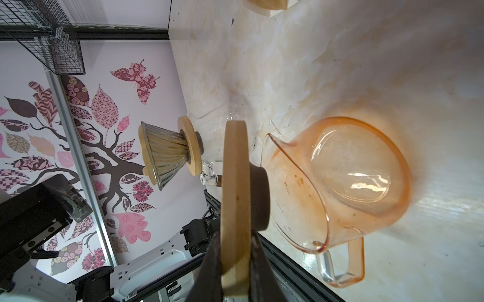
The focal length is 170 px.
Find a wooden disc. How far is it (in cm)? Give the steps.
Location: (185, 126)
Endpoints: (183, 116), (198, 174)
Size in pixels = √((198 - 183)² + (174 - 116)²) = 60 px
Physical size ≈ 9.3 cm
Distance from the camera = focal length · physical size / size in pixels = 170 · 9.3 / 60 = 26.4 cm
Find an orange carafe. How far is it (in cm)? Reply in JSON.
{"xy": [338, 173], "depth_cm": 18.5}
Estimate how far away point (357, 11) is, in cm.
13.8
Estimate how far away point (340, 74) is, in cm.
16.1
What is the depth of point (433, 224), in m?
0.127
